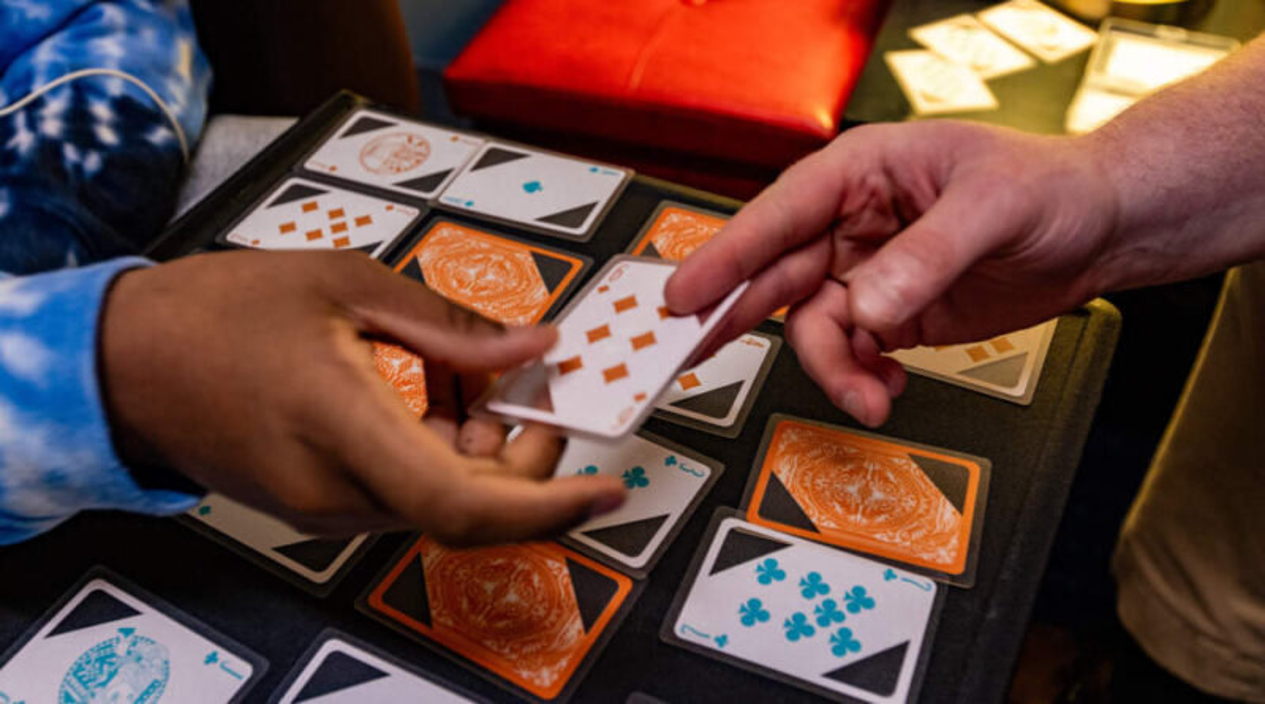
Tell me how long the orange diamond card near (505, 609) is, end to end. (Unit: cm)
8.9 cm

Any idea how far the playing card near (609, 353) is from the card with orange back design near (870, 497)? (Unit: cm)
11.5 cm

